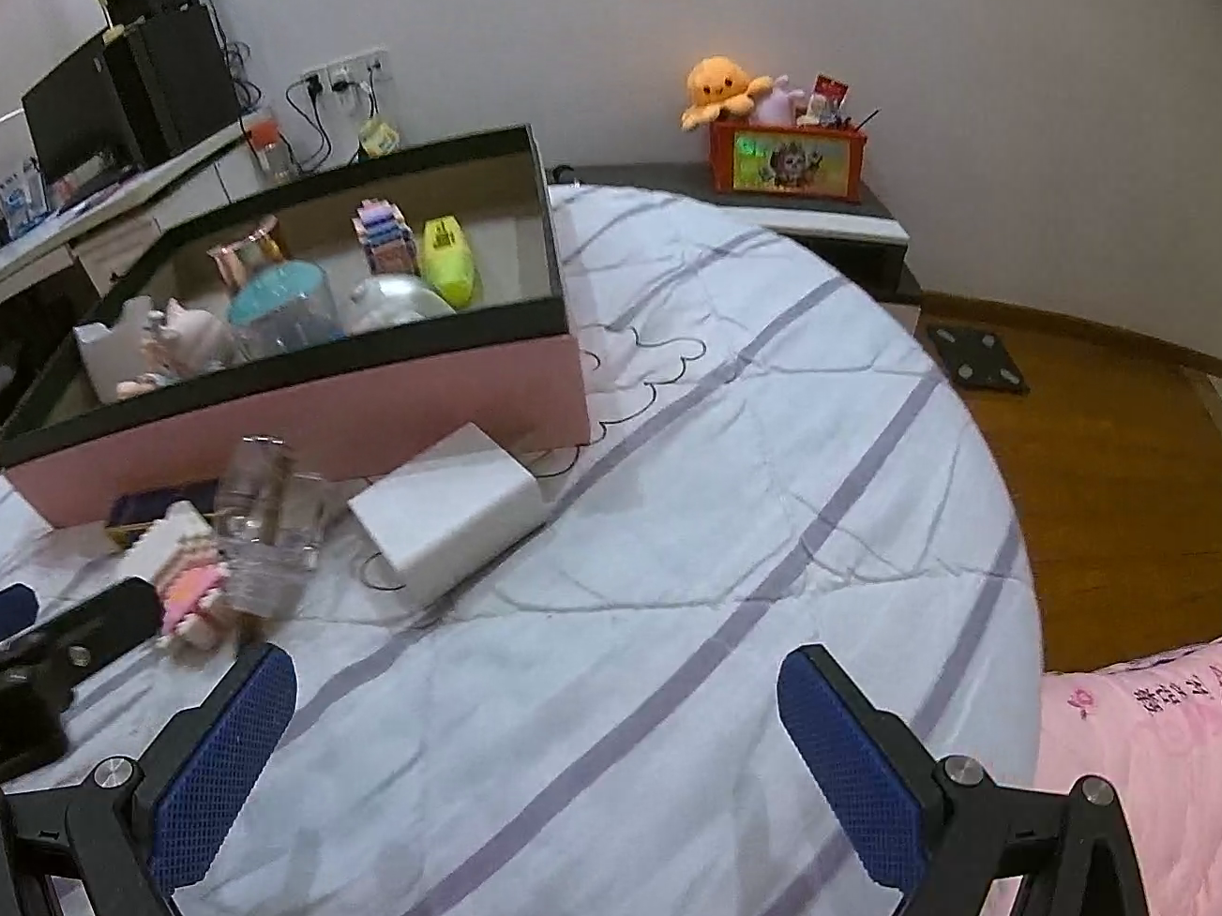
**Depth-wise, the orange plush at (718, 81) or the white charger block at (450, 516): which comes first?**
white charger block

**Which has the larger distance to the camera, the teal-lidded jar at (287, 305) or the red box at (788, 162)?**
red box

**the white charger block at (450, 516), width
Use cm.**
4.9

**What's the 3D distance the orange plush at (718, 81) to the teal-lidded jar at (287, 305), in cm?**
109.5

